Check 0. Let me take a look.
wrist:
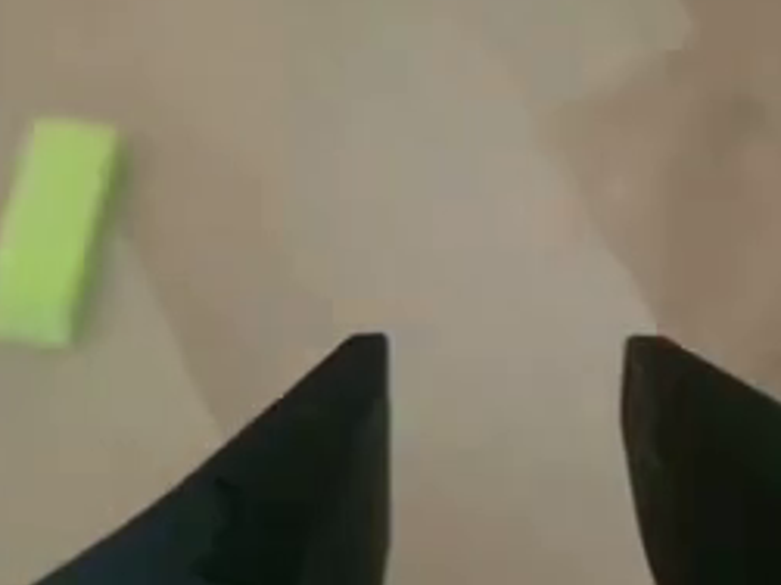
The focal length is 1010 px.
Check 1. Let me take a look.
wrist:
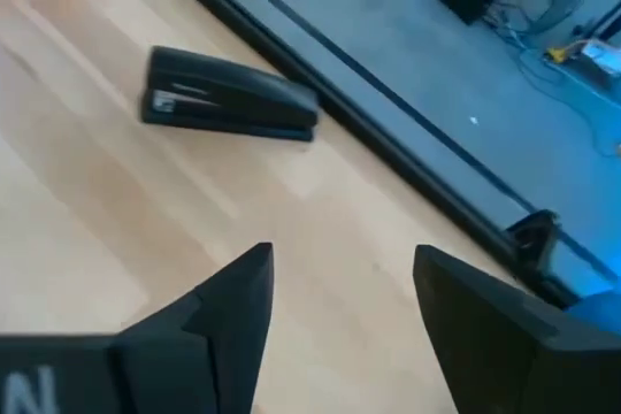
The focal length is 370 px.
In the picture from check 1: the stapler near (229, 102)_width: 59 mm
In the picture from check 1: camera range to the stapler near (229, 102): 311 mm
